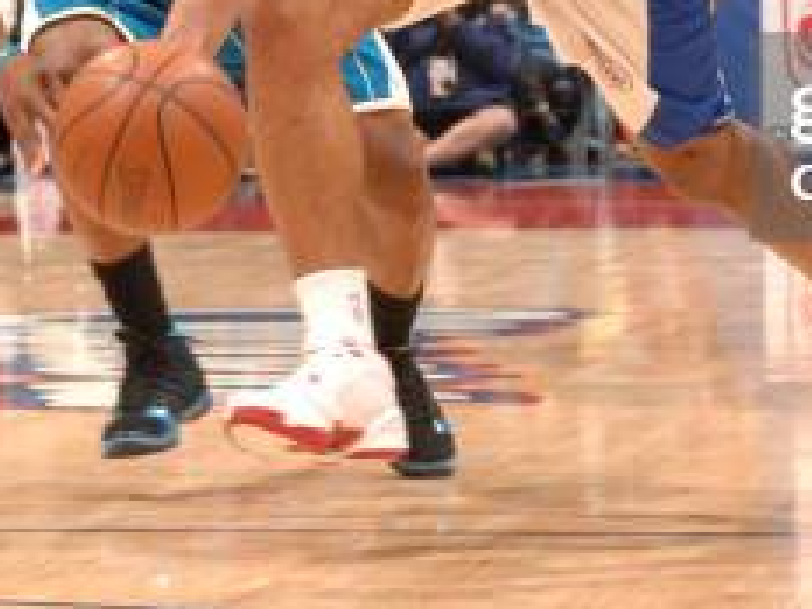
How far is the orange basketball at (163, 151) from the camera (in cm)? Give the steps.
Edges: (52, 140), (250, 140)
Real size ≈ 27.2 cm
Apparent size = 250 − 52 = 198 px
Focal length ≈ 3360 px
Depth = focal length × real size / apparent size = 3360 × 27.2 / 198 = 461.6 cm
